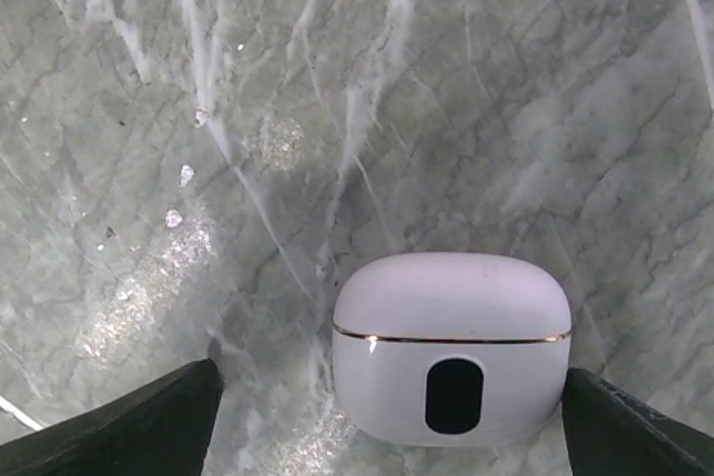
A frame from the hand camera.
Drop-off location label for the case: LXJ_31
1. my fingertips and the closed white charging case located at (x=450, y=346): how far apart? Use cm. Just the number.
2.9
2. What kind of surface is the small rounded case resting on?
A grey marble-patterned surface
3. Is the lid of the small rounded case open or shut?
Shut
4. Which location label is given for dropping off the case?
The drop-off location label is LXJ_31.
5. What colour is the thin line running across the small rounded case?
The thin line is gold.
